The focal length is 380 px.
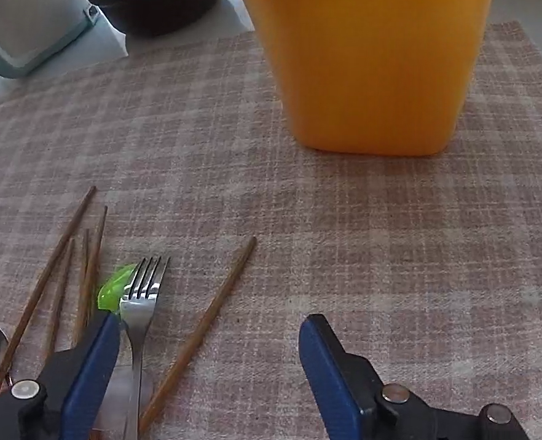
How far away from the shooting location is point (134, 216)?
261 millimetres

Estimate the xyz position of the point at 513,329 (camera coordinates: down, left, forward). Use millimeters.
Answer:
(61, -143, 179)

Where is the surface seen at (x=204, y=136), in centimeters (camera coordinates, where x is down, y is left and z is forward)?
(-6.6, 5.0, 28.7)

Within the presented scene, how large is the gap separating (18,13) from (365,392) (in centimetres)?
52.2

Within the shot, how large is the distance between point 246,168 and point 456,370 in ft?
0.620

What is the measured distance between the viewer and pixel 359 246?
222mm

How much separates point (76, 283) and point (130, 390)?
0.299ft

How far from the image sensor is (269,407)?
185 mm

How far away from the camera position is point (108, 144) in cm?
30.4

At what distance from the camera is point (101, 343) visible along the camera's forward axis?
0.300 ft

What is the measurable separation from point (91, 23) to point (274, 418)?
1.741ft

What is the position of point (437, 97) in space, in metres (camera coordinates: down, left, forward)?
(-0.067, -0.096, 0.191)

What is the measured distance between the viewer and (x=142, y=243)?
24.8 cm

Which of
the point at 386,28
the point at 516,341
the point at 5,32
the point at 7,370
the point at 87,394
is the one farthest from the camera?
the point at 5,32

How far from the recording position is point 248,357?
199mm

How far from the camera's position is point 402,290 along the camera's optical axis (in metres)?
0.205

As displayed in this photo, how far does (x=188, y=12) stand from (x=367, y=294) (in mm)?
345

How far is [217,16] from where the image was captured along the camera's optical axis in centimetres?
38.3

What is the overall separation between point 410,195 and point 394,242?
3.6 centimetres

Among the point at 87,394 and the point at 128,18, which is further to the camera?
the point at 128,18

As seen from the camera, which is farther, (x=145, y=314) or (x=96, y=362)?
(x=145, y=314)

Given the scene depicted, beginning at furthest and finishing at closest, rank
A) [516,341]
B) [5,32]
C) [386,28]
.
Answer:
[5,32]
[516,341]
[386,28]

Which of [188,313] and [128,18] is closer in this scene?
[188,313]
